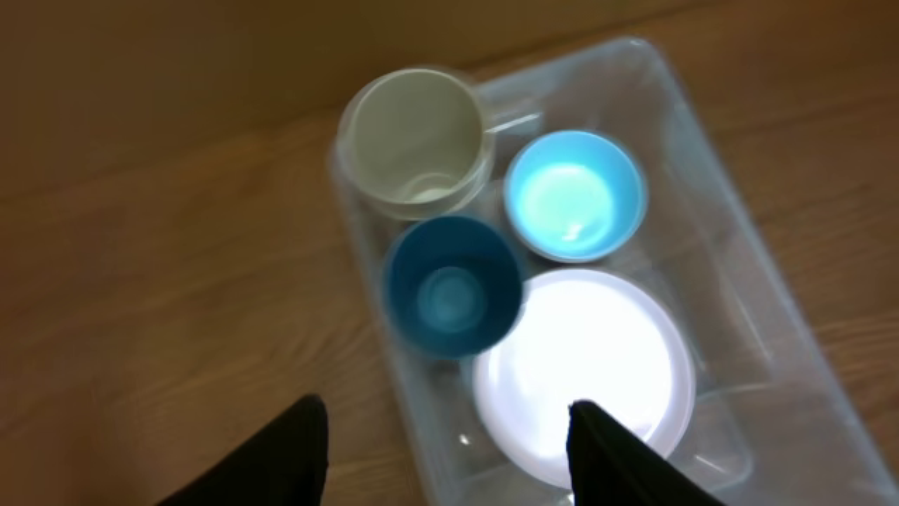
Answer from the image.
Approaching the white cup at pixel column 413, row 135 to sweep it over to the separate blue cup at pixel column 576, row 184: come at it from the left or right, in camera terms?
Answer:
left
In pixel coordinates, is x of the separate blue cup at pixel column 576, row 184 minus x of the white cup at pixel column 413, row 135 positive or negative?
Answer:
positive
